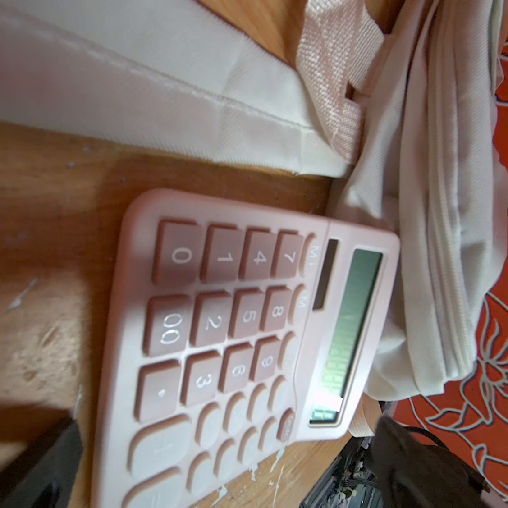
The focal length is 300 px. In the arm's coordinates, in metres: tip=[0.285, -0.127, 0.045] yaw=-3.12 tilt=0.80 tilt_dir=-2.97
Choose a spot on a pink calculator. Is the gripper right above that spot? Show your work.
Pink calculator: at (232, 345)
Where the gripper would land: (186, 405)
Offset right in the picture ≈ 0.020 m
Offset up in the picture ≈ 0.015 m
Picture right, in the arm's axes = (cos(yaw), sin(yaw)) = (cos(-3.12), sin(-3.12)) = (-1.000, -0.022)
Picture up, in the arm's axes = (-sin(yaw), cos(yaw)) = (0.022, -1.000)
Move = offset right × picture right + offset up × picture up = 0.020 × (-1.000, -0.022) + 0.015 × (0.022, -1.000) = (-0.020, -0.015) m
New position = tip + move = (0.285, -0.127) + (-0.020, -0.015) = (0.265, -0.142) m
Distance to move = √((-0.020)² + (-0.015)²) = 0.025 m
Lined up (within 0.02 m)? 0.025 ≥ 0.02, so no
